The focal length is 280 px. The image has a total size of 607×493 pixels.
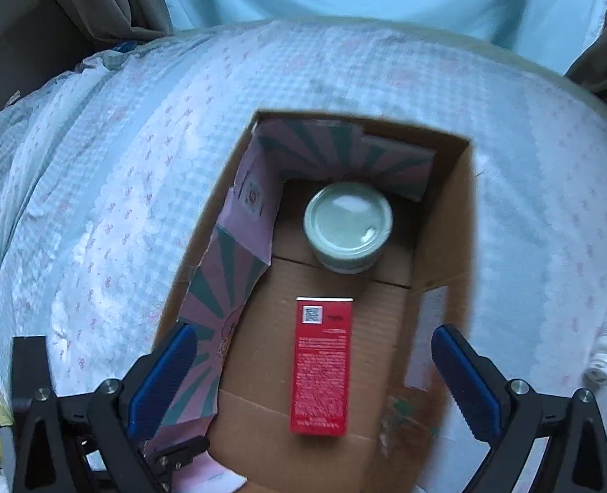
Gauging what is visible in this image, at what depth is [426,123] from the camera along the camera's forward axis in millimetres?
273

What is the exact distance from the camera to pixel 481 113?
26.6 centimetres

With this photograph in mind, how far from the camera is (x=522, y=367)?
17.5 centimetres

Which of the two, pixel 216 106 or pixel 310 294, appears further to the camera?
pixel 216 106

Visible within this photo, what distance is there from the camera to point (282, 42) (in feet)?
1.260

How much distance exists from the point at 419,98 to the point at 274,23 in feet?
1.156

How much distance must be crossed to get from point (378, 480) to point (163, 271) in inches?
11.06

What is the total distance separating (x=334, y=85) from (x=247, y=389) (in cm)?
35.8

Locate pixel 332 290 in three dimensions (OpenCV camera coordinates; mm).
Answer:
(24, 37, 233)

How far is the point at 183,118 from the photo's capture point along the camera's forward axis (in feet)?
1.167

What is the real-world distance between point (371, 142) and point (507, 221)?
164mm

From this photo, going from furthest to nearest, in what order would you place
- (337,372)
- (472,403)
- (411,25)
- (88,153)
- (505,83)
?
1. (88,153)
2. (411,25)
3. (505,83)
4. (337,372)
5. (472,403)

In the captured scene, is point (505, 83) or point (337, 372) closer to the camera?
point (337, 372)

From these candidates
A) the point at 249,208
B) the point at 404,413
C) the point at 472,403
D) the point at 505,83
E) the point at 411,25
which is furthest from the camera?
the point at 411,25

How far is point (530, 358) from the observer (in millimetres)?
175

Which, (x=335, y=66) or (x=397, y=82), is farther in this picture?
(x=335, y=66)

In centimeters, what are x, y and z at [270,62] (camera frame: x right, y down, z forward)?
(-5.3, -28.7, 36.6)

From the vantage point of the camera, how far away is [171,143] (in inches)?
13.38

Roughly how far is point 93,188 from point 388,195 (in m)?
0.438

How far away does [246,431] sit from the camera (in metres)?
0.201

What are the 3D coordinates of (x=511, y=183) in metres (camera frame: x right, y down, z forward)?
(0.221, -0.068, 0.231)

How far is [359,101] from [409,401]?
0.312m

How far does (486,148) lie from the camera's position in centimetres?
25.0
